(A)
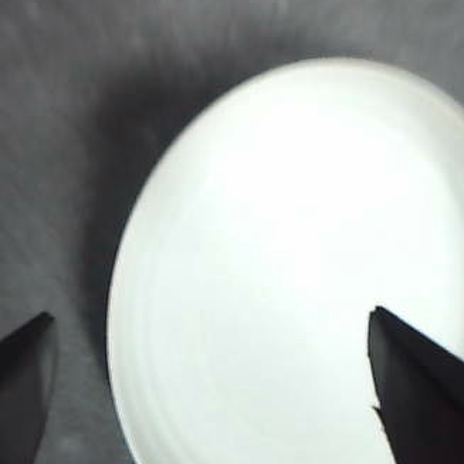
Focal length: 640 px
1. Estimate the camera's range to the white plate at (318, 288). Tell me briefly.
The white plate at (318, 288) sits 28.6 centimetres from the camera.
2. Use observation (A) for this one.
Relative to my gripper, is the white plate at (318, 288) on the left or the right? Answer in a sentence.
To grasp the white plate at (318, 288), the jaws have to slide right.
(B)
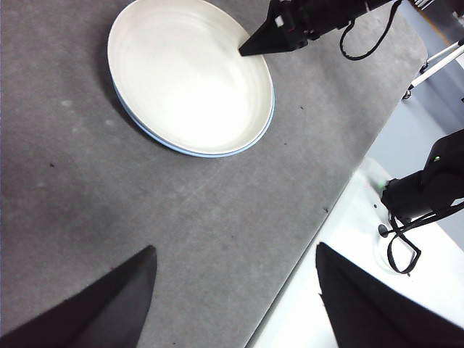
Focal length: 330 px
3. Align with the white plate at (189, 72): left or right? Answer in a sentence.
Relative to the end effector, the white plate at (189, 72) falls on the left.
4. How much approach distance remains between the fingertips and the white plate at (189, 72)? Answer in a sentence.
The approach-axis offset between the TCP and the white plate at (189, 72) is 33.4 centimetres.
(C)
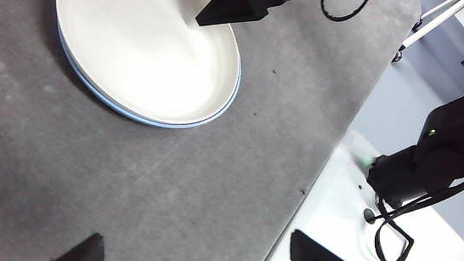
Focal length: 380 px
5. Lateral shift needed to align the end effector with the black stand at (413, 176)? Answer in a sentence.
Lining my fingers up with the black stand at (413, 176) takes a sideways move of 24.5 centimetres right.
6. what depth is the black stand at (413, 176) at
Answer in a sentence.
Looking through the camera, the black stand at (413, 176) is about 44.4 centimetres away.
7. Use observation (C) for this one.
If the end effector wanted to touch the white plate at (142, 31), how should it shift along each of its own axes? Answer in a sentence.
The end effector reaches the white plate at (142, 31) with its fingertips after moving 6.2 centimetres left, 4.5 centimetres up and 33.5 centimetres forward.
